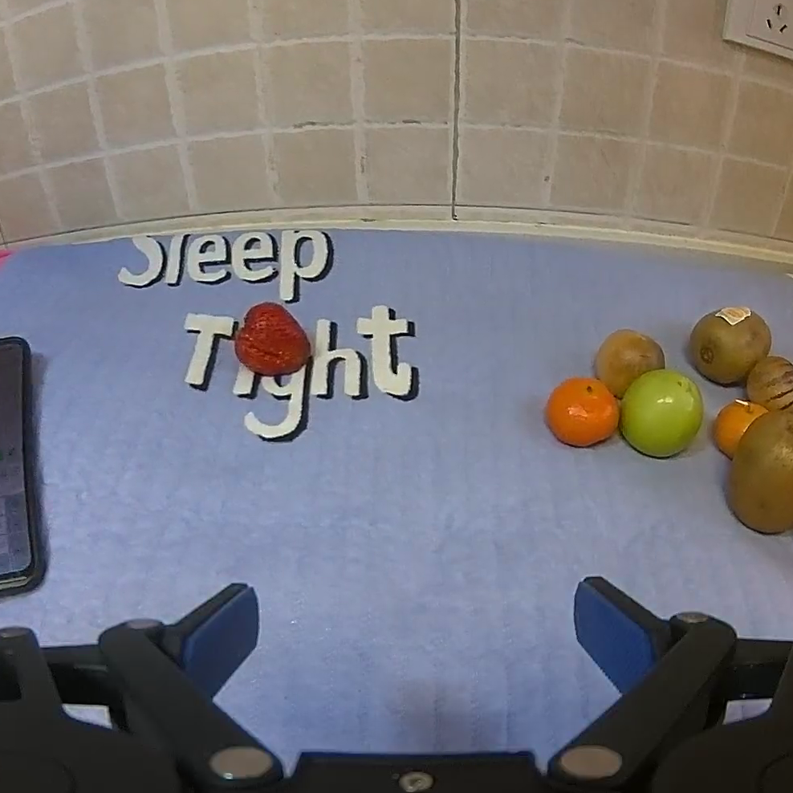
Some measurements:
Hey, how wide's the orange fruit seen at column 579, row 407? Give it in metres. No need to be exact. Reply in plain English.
Around 0.04 m, I'd say.
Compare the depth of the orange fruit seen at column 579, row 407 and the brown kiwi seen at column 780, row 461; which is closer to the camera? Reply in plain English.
The brown kiwi sits closer.
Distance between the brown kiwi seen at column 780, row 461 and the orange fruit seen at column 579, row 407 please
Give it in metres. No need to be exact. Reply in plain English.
Looks like 0.12 m.
